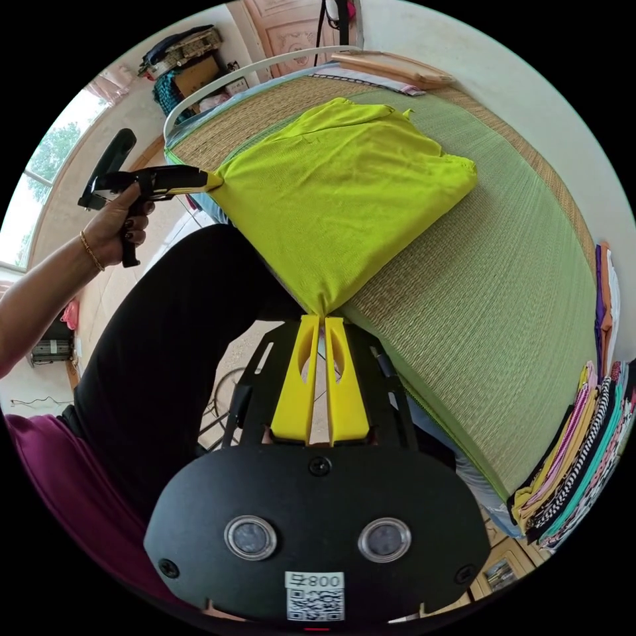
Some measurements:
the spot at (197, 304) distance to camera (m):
0.251
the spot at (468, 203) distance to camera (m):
0.252
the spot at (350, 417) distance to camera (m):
0.065
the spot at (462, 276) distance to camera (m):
0.241
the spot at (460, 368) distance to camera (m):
0.222
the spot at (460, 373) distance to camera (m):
0.222
